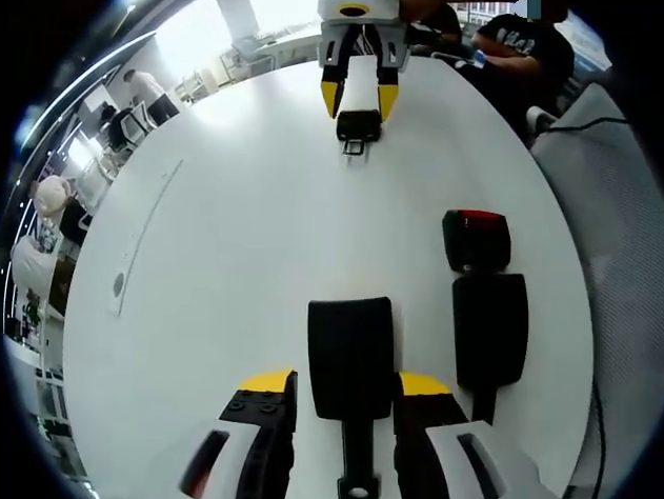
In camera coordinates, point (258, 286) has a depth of 0.17 meters.
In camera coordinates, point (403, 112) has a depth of 0.25 meters.
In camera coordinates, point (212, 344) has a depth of 0.15 meters.
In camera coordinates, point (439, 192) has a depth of 0.18 meters.
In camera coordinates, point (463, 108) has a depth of 0.25 meters.
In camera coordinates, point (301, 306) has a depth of 0.16 meters.
